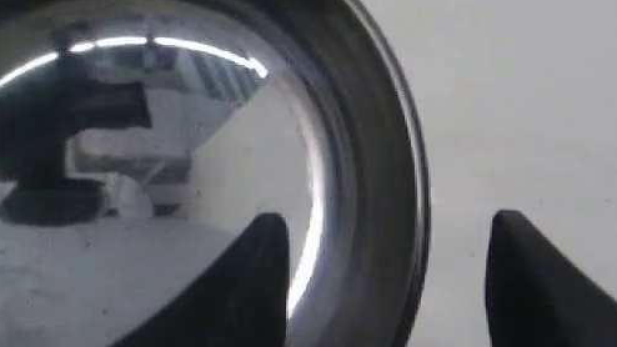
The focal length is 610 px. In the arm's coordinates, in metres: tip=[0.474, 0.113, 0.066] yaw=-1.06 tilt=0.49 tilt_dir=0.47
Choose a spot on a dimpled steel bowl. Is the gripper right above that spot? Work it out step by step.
Dimpled steel bowl: at (129, 11)
Going straight down, the gripper lands at: (381, 226)
Error right in the picture ~ -0.065 m
Error up in the picture ~ 0.055 m
Picture right, in the arm's axes = (cos(yaw), sin(yaw)) = (cos(-1.06), sin(-1.06)) = (0.489, -0.872)
Picture up, in the arm's axes = (-sin(yaw), cos(yaw)) = (0.872, 0.489)
Move = error right * picture right + error up * picture up = -0.065 * (0.489, -0.872) + 0.055 * (0.872, 0.489) = (0.016, 0.084) m
Goal = tip + move = (0.474, 0.113) + (0.016, 0.084) = (0.490, 0.197) m
Distance to move = sqrt(0.016**2 + 0.084**2) = 0.086 m
Lined up (within 0.02 m)? 0.086 >= 0.02, so no
